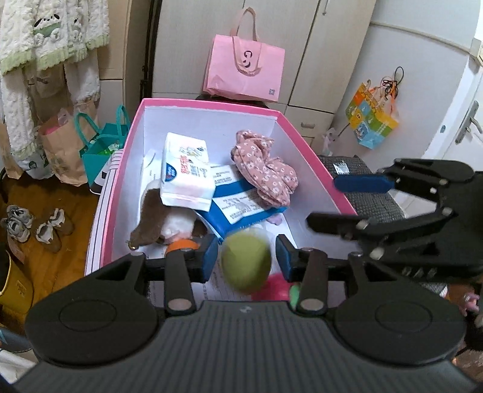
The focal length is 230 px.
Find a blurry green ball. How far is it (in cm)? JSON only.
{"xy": [246, 263], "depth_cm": 13.2}
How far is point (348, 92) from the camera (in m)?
1.144
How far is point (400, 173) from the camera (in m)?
0.158
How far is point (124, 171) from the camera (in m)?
0.182
